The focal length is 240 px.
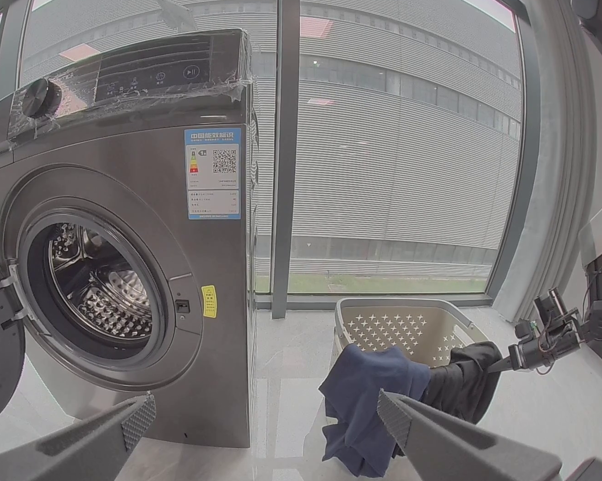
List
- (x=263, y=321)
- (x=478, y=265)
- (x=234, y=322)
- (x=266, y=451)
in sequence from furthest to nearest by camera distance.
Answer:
1. (x=478, y=265)
2. (x=263, y=321)
3. (x=266, y=451)
4. (x=234, y=322)

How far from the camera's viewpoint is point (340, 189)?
1.10m

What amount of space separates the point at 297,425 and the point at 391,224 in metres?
0.99

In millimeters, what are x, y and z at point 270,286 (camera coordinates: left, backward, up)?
(149, -1142, -224)

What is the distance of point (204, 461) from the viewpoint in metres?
0.40

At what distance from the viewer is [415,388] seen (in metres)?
0.37

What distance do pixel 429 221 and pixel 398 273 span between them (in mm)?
327

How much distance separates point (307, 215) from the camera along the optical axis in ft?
3.62

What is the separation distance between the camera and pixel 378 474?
1.143 feet

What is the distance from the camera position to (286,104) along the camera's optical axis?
821mm

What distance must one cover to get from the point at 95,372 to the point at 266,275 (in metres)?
0.85

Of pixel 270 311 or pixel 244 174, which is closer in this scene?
pixel 244 174

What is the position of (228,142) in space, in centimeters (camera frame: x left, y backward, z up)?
(7.9, -25.9, 11.5)

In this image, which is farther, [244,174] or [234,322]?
[234,322]

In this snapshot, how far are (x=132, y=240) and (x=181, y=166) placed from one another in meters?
0.13

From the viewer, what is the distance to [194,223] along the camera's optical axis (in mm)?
279

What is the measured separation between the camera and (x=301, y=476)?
40.5 cm

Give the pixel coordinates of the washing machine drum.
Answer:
(98,288)
